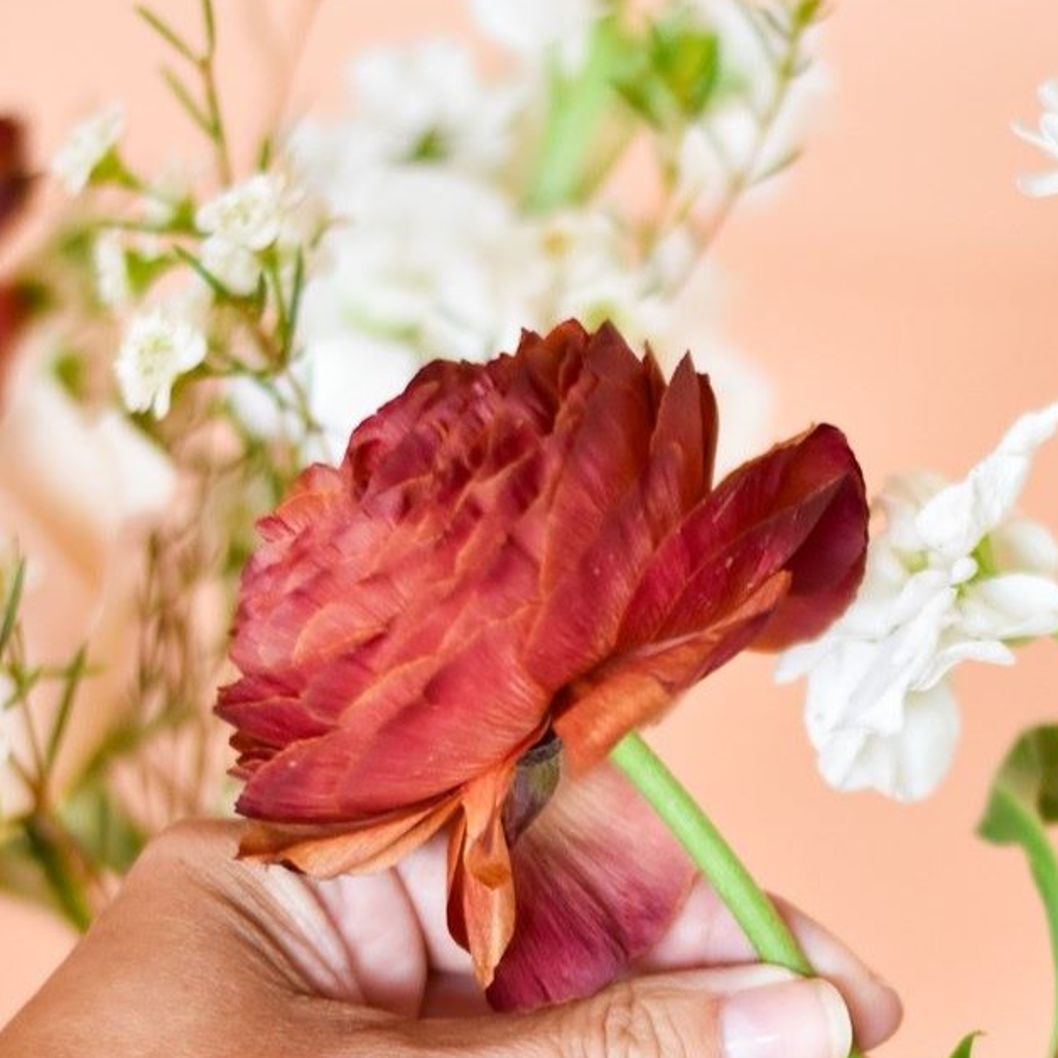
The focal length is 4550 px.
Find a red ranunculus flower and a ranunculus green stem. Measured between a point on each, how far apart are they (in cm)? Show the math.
Red ranunculus flower: pixel (522, 636), depth ≈ 56.9 cm
Ranunculus green stem: pixel (788, 955), depth ≈ 62.0 cm
Offset in the image plane ≈ 5.1 cm
Depth offset = 62.0 − 56.9 = 5.1 cm
Total distance = √(offset in the image plane² + depth offset²) = √(5.1² + 5.1²) = 7.2 cm
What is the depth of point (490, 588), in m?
0.568
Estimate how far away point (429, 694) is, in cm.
57.0
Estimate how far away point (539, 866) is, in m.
0.630
